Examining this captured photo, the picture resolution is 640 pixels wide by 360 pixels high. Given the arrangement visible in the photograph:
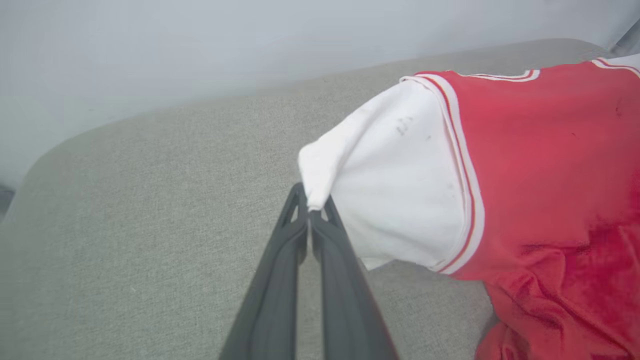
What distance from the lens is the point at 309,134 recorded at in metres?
0.318

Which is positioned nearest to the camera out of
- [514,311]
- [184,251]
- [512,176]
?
[512,176]

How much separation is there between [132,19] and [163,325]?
1.514ft

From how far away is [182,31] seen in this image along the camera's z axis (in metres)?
0.423

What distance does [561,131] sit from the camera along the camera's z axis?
0.550 ft

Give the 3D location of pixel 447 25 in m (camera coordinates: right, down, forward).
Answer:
(0.299, -0.345, 0.555)

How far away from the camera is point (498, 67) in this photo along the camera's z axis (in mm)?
405

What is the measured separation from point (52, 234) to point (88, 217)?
4.4 cm

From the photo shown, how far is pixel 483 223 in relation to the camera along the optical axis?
0.149 meters

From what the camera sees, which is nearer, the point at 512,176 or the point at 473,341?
the point at 512,176

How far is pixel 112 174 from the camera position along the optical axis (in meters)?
0.299

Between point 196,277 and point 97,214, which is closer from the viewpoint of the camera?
point 196,277

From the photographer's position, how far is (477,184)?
0.492 feet

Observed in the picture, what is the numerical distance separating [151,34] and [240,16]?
0.513 feet

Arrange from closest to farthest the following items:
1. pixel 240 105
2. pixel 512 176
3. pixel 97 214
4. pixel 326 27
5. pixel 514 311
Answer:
pixel 512 176 → pixel 514 311 → pixel 97 214 → pixel 240 105 → pixel 326 27

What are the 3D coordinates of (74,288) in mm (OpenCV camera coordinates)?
(-236, 112, 222)

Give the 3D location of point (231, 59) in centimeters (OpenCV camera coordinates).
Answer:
(-17.6, -22.7, 48.5)

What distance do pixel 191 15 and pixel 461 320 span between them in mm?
560

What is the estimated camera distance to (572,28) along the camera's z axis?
66.3 cm

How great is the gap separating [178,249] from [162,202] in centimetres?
6.4

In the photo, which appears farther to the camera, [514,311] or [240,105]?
[240,105]

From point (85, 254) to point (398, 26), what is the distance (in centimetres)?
64.8

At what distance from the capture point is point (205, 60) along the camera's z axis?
472mm
